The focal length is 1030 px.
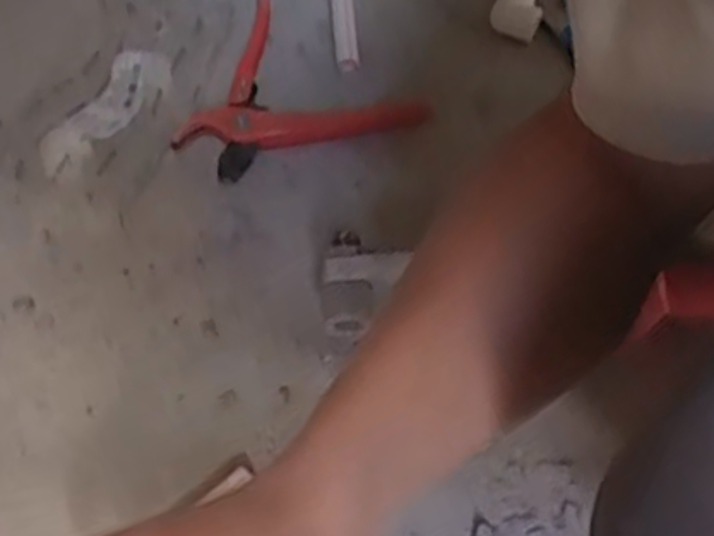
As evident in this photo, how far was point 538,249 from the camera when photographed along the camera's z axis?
1.398 feet

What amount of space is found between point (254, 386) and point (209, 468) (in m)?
0.067

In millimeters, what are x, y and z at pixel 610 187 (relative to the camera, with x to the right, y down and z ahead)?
(106, -34, 440)

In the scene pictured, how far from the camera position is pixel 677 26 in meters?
0.372

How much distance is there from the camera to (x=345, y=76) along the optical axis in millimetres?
881

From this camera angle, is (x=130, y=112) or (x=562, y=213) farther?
(x=130, y=112)

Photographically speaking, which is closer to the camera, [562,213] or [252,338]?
[562,213]

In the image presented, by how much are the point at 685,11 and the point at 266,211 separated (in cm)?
49.4

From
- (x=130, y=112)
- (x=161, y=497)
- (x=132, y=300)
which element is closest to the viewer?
(x=161, y=497)

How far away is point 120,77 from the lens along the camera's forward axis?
86.5 cm

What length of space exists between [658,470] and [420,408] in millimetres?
138

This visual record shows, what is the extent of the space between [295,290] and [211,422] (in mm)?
125

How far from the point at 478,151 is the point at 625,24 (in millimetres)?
481

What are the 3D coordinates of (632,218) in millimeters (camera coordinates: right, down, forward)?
(117, -21, 447)

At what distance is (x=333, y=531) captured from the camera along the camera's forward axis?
0.342 m

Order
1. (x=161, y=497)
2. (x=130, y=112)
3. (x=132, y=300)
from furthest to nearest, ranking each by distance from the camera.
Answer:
(x=130, y=112) > (x=132, y=300) > (x=161, y=497)

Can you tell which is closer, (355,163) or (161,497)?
(161,497)

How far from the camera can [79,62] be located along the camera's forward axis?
2.897 ft

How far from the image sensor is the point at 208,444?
70.9cm

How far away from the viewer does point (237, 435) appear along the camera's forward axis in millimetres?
714

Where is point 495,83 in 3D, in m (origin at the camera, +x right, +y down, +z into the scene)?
(0.119, -0.159, 0.894)

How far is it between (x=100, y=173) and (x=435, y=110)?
0.290 m

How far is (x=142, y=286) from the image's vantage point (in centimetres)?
77.0
